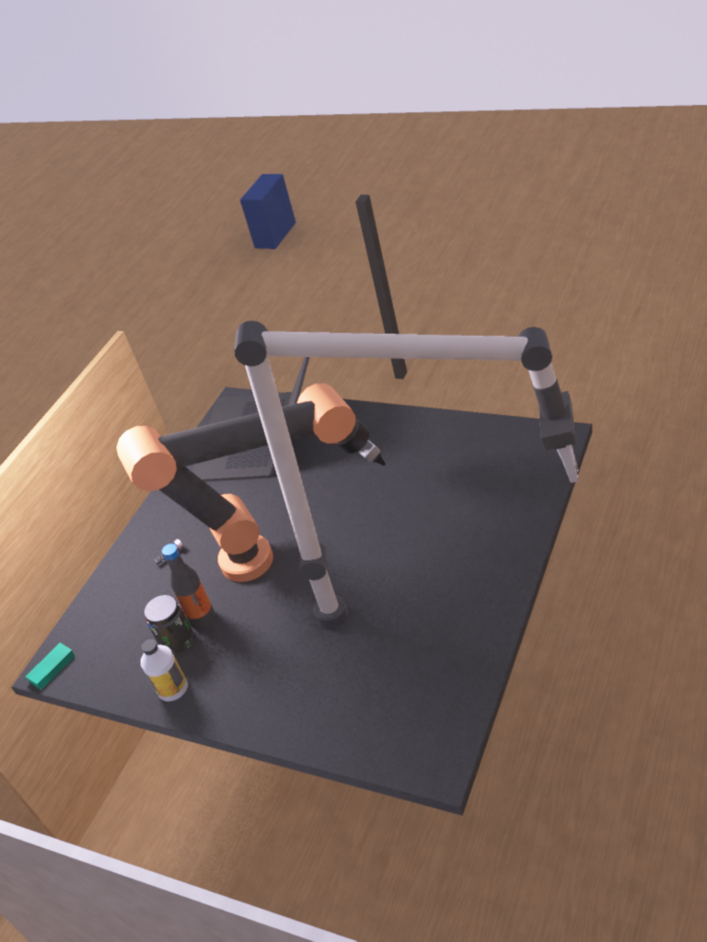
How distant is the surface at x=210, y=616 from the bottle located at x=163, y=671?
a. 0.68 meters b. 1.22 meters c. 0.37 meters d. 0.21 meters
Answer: d
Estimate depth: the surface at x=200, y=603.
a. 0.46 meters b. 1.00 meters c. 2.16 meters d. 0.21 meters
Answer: c
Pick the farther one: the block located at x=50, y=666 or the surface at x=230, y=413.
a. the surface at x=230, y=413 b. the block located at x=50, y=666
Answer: a
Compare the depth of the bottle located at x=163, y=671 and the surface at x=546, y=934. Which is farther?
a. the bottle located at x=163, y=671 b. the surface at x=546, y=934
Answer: b
